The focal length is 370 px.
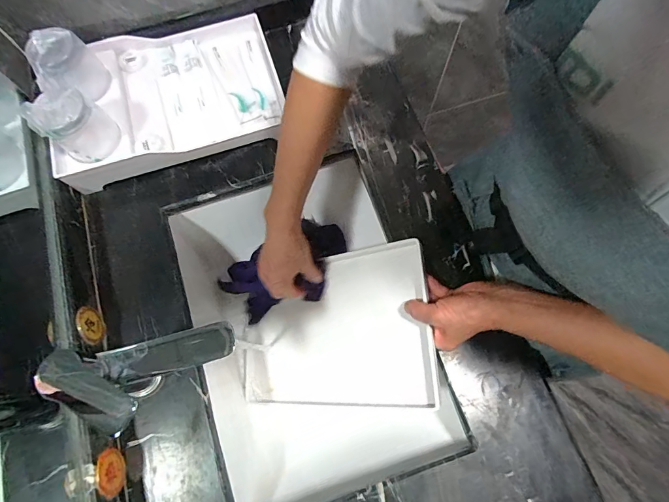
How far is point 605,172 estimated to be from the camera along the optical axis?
8.64 inches

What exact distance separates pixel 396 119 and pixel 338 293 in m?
0.28

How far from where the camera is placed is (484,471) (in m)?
0.44

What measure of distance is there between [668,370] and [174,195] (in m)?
0.60

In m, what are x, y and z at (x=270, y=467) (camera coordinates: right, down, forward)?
(-0.094, 0.318, 0.540)

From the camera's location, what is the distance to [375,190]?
55.6 cm

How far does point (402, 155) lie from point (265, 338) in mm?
362

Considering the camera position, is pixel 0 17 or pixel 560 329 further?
pixel 0 17

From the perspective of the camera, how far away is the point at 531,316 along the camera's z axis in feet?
1.25

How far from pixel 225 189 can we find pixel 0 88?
33.3cm

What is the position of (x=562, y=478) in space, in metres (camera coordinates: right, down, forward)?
(0.267, 0.266, 0.431)

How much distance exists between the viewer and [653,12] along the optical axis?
16.1cm

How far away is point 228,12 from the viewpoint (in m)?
0.58

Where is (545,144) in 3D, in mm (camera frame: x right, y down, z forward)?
(140, -71, 244)

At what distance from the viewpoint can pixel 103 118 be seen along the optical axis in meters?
0.52

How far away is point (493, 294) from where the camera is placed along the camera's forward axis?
1.327 ft

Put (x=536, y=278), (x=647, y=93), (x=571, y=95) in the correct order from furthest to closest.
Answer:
(x=536, y=278), (x=571, y=95), (x=647, y=93)

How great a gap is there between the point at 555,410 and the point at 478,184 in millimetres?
291

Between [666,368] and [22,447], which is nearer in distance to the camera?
[666,368]

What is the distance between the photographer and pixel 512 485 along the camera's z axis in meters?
0.43

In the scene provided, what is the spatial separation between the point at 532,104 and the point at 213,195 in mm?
439

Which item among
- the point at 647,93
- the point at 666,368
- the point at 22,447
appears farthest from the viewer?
the point at 22,447

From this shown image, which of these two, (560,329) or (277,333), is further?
(277,333)
